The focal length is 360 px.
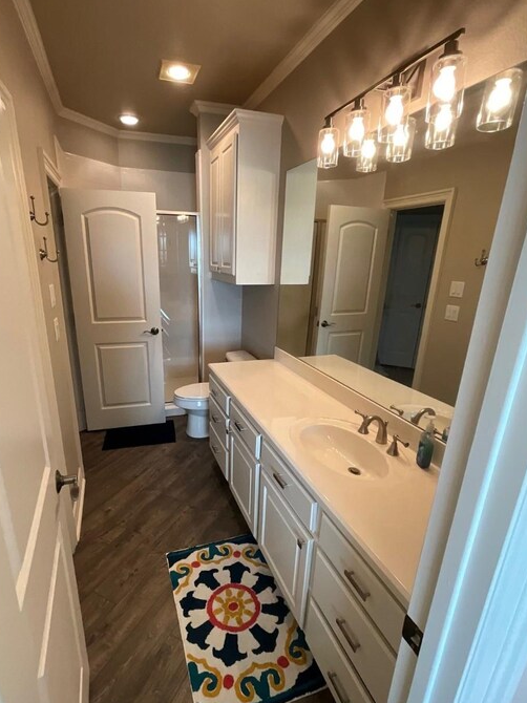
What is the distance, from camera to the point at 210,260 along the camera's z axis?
9.88ft

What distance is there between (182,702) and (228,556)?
672 mm

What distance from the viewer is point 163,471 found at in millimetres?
2583

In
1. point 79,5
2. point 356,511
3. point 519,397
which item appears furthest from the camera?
point 79,5

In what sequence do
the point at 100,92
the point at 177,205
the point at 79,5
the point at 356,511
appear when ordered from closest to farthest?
the point at 356,511
the point at 79,5
the point at 100,92
the point at 177,205

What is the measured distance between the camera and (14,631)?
480 millimetres

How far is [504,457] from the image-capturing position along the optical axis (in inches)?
18.5

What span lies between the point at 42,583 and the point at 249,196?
7.33ft

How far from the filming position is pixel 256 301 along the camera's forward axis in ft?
9.42

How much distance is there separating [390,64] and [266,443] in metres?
1.58

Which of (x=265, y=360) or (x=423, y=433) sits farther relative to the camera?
(x=265, y=360)

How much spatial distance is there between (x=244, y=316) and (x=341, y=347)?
4.80ft

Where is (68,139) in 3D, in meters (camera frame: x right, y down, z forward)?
(-1.61, -1.73, 2.90)

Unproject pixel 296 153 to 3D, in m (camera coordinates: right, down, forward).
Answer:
(0.18, -1.14, 2.16)

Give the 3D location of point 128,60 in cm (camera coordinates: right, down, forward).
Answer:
(-80, -170, 213)

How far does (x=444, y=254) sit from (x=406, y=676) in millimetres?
1220

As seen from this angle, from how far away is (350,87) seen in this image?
171 centimetres

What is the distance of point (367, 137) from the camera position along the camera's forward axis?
5.24 feet

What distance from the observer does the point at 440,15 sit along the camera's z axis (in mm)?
1261

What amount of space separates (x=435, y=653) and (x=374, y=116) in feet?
5.83

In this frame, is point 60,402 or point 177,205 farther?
point 177,205

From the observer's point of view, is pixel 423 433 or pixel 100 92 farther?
pixel 100 92

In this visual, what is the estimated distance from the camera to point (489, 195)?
119cm
